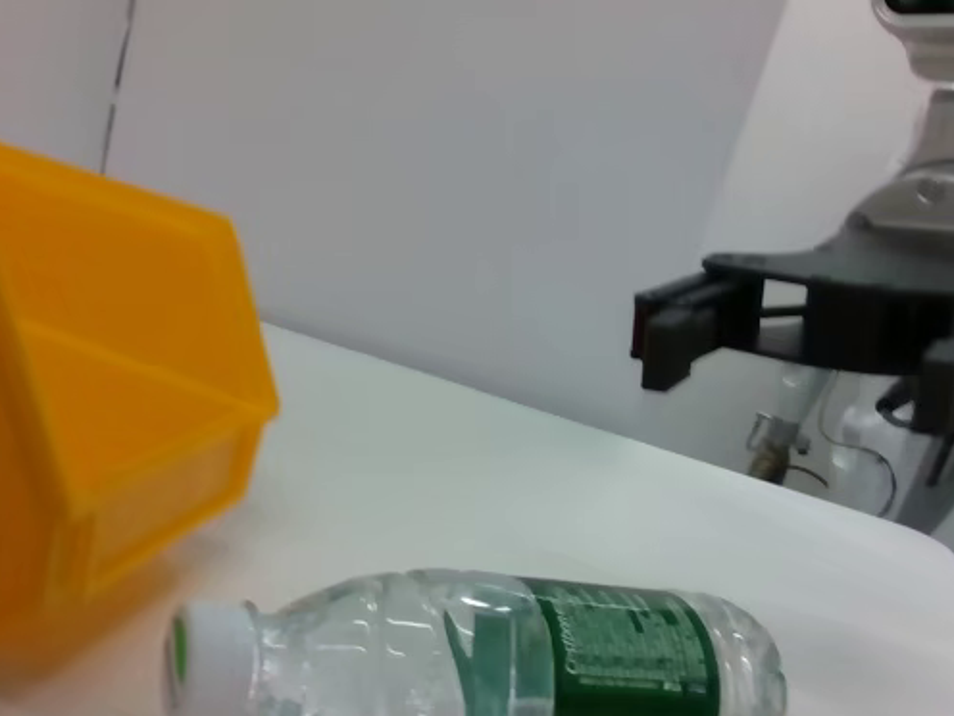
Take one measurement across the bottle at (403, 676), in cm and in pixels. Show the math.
Physical size ≈ 17.7 cm
Edge pixels: (165, 661), (785, 702)
Size in pixels = √((785 - 165)² + (702 - 661)²) = 621 px
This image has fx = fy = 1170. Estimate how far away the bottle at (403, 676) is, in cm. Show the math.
Distance from the camera = focal length × physical size / size in pixels = 1170 × 17.7 / 621 = 33.3 cm
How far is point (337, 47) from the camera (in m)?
0.760
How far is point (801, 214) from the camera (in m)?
2.358
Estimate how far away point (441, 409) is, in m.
0.708
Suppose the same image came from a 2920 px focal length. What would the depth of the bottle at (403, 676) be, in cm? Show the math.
Distance from the camera = focal length × physical size / size in pixels = 2920 × 17.7 / 621 = 83.2 cm
